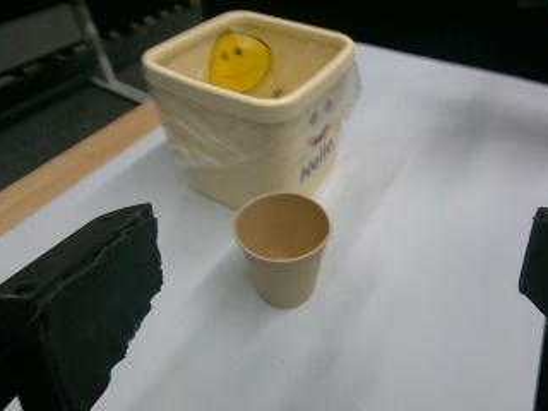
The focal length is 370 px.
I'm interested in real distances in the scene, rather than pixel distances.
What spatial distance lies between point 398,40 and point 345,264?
0.686 m

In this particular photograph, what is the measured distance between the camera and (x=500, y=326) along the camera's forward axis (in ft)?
0.976

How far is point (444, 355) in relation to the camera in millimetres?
284

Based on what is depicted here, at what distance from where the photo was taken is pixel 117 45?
2392 mm

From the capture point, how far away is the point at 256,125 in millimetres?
303

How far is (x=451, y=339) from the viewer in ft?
0.960

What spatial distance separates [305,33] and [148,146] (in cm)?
25.3

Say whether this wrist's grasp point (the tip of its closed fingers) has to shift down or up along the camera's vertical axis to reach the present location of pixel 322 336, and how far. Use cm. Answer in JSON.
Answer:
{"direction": "down", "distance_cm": 10.1}

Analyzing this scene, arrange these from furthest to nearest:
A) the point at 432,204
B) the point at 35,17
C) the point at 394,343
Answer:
1. the point at 35,17
2. the point at 432,204
3. the point at 394,343

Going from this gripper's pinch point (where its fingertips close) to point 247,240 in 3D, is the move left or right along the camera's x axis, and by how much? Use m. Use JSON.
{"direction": "left", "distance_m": 0.041}

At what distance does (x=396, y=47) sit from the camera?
845 mm

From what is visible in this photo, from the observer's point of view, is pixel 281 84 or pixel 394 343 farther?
pixel 281 84

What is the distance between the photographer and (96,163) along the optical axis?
0.517m

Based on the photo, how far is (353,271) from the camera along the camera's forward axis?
34.6cm

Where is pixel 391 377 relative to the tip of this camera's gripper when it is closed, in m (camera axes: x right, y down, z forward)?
(0.071, 0.124, 0.164)

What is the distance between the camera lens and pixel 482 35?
2.373 ft

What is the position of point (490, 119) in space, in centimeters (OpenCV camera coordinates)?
(31.2, -12.5, 50.9)

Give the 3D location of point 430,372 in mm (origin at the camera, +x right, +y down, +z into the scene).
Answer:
(121, 129, 277)

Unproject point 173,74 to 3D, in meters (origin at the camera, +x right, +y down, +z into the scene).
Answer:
(-0.083, -0.110, 0.319)

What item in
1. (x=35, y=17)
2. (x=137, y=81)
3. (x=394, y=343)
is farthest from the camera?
(x=137, y=81)

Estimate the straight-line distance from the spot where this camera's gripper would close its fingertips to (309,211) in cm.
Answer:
19.7

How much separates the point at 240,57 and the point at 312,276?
0.272 meters

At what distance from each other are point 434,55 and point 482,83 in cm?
26.3

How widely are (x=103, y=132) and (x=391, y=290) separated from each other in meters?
0.468

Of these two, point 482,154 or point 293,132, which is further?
point 482,154

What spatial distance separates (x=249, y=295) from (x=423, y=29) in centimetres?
73.9

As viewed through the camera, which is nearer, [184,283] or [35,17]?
[184,283]
